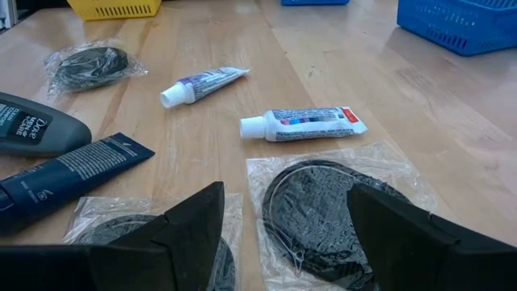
How far to the left or right of where the gripper is pointing is the dark blue tube at 42,188 (centimetres)? Count left as positive.
+14.1
Operator question: how far should I jog the arm left/right and up/down to center on the white tube at 284,125 (centimetres)? Use signs: + is left and up.
-0.9, +0.1
which way to nudge the arm for the dark bottle at 42,132, left or right
left
If the hand keeps moving straight where it points, how far until the fingertips are level with the dark blue tube at 42,188 (centimetres)?
4.3
